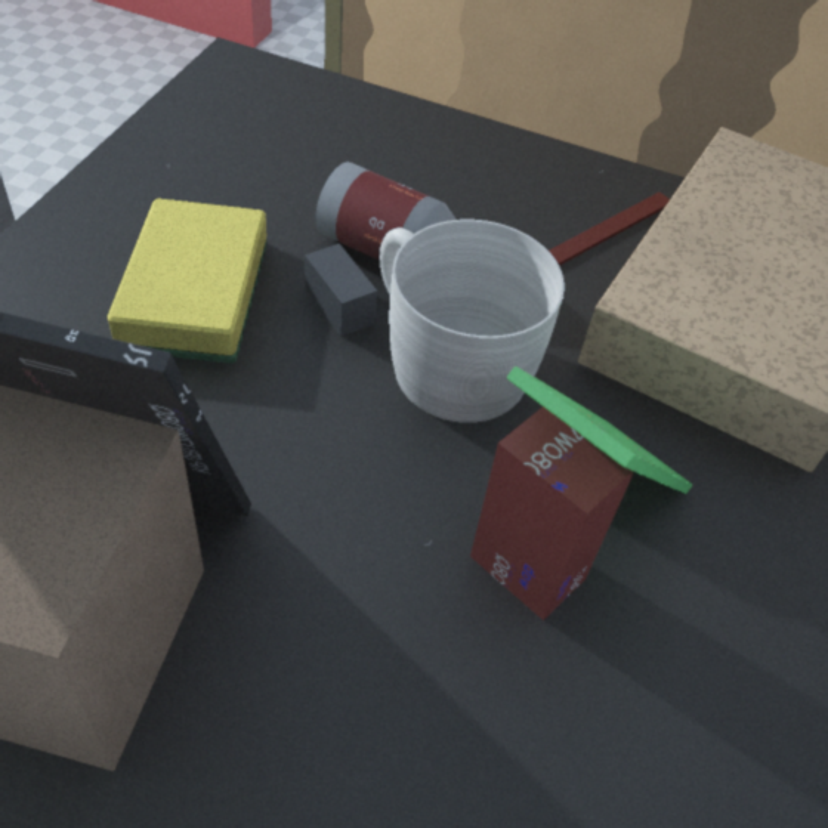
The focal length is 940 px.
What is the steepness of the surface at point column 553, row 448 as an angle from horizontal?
0°.
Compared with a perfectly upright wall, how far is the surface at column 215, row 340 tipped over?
1°.
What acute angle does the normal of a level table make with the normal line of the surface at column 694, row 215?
0°.
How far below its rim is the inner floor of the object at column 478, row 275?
2.7 in.
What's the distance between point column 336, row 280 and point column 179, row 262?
3.6 in.
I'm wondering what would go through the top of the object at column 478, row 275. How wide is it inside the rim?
3.5 in.
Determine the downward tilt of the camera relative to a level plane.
51°.
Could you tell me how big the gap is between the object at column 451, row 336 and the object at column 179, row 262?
3.0 in.
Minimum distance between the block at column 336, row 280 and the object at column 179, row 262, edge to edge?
1.2 in.
